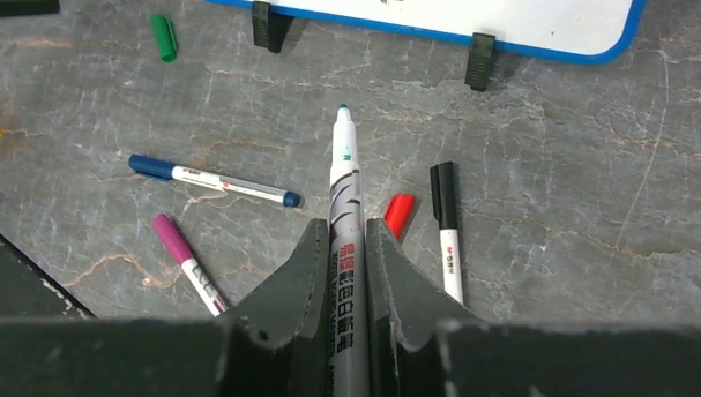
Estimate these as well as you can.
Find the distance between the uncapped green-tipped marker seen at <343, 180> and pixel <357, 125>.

7.2 inches.

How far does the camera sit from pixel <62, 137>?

16.2 inches.

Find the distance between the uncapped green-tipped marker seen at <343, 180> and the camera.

6.0 inches.

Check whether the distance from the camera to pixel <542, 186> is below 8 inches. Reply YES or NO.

NO.

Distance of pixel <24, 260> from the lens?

15.8 inches.

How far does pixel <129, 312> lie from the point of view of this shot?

14.2 inches.

